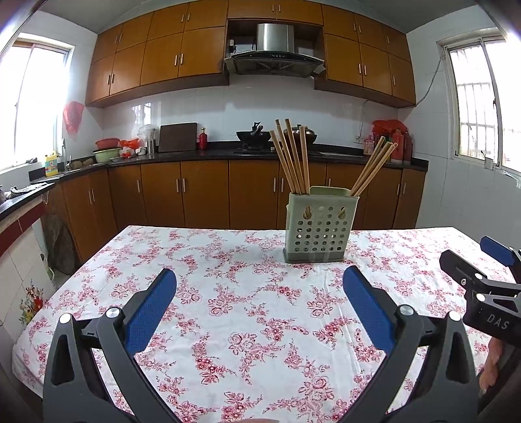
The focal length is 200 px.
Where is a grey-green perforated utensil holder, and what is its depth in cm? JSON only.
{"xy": [319, 238], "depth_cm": 36.6}
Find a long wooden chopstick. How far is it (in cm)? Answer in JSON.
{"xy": [393, 146], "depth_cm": 27.1}
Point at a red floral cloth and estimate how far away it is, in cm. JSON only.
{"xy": [256, 335], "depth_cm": 21.9}
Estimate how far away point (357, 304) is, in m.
0.088
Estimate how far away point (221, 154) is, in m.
1.454
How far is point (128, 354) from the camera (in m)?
0.043
